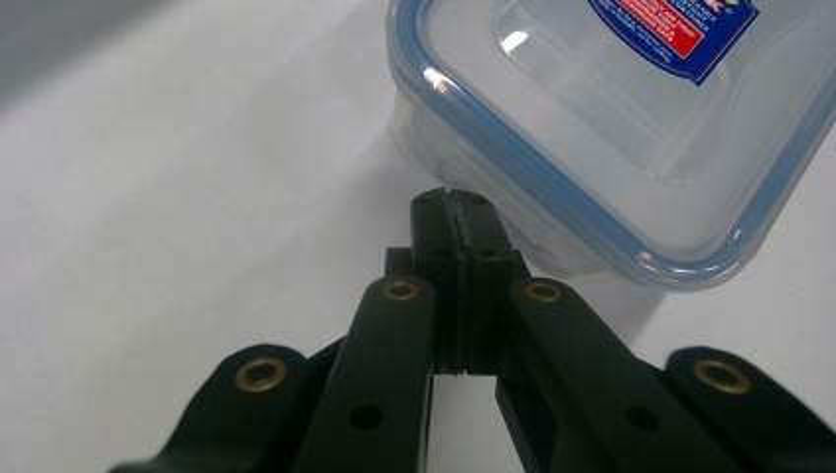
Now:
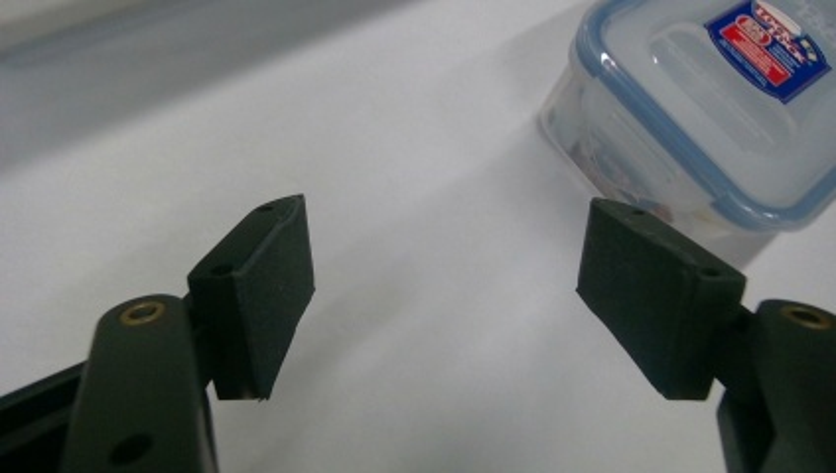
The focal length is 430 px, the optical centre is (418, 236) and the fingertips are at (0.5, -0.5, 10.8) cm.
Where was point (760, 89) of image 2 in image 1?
[662, 69]
